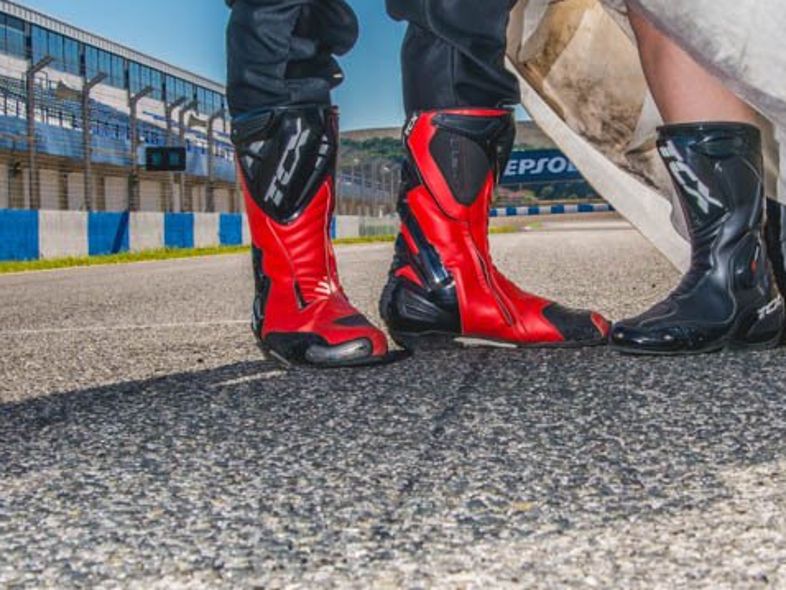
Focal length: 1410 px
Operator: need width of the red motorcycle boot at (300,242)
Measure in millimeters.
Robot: around 103 mm
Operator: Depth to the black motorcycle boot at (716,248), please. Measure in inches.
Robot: around 70 in
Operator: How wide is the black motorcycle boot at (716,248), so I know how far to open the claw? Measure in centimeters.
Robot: around 10 cm
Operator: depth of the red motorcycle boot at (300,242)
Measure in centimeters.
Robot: around 183 cm
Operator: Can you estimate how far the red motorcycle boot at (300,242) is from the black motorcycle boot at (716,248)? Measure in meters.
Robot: around 0.54 m
